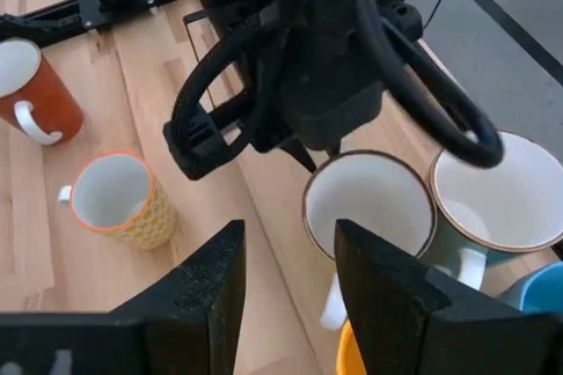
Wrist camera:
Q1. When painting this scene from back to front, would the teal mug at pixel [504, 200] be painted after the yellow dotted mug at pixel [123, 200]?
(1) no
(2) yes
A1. (2)

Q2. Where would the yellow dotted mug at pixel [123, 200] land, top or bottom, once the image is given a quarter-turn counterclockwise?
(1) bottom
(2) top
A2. (1)

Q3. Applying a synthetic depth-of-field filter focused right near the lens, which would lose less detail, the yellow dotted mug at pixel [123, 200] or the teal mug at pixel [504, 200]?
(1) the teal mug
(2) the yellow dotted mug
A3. (1)

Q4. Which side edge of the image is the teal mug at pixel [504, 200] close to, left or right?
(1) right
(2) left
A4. (1)

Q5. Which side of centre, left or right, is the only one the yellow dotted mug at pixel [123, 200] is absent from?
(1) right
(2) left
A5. (1)

